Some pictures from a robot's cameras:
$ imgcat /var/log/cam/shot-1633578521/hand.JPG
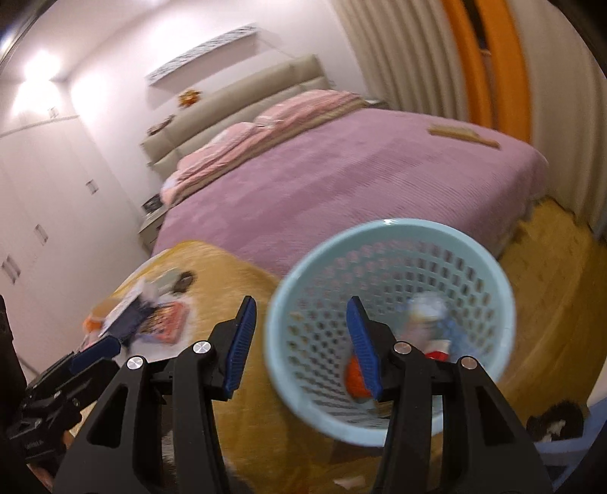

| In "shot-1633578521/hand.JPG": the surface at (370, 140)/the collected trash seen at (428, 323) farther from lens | surface at (370, 140) |
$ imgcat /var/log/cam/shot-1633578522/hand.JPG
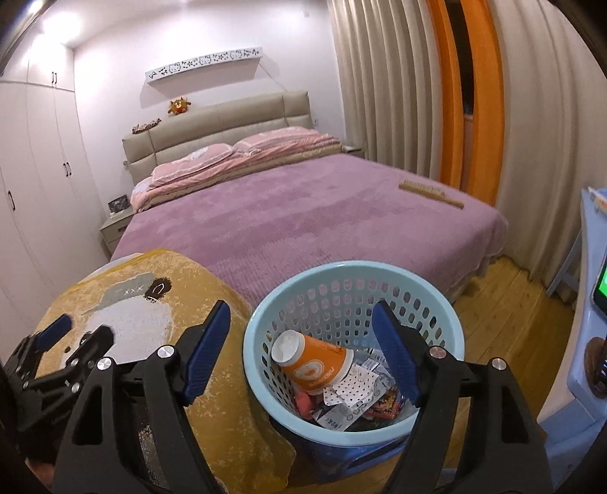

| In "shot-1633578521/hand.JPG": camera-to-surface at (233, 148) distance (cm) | 149.5 |
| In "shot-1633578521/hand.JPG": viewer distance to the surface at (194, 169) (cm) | 147.7 |
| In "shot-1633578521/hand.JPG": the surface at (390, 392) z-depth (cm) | 6.2 |
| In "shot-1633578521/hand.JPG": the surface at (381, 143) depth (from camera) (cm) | 93.7 |
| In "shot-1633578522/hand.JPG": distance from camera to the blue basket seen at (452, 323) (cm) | 23.6 |
